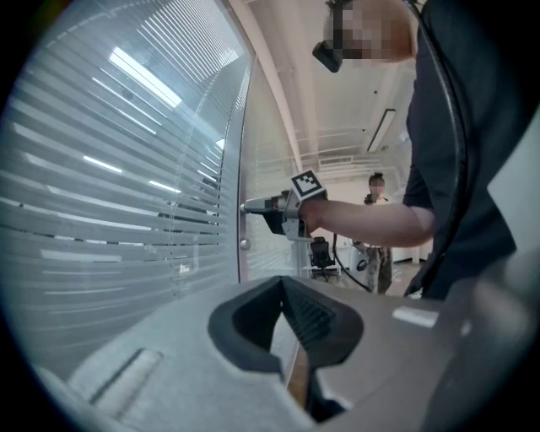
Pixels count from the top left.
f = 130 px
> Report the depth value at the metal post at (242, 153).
14 in
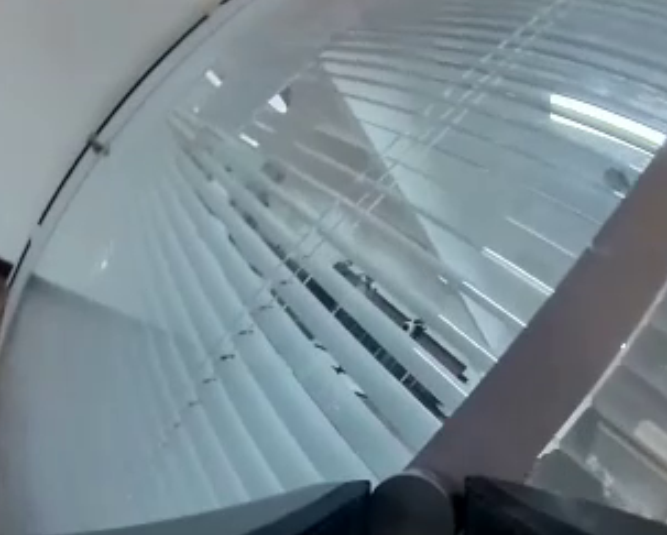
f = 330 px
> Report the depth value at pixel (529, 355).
4 in
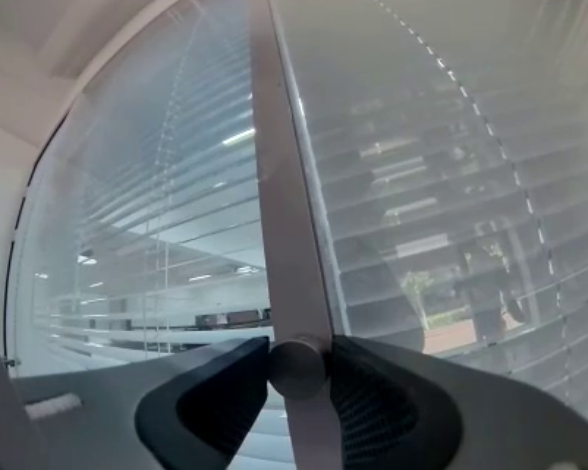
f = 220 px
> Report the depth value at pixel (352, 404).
3 in
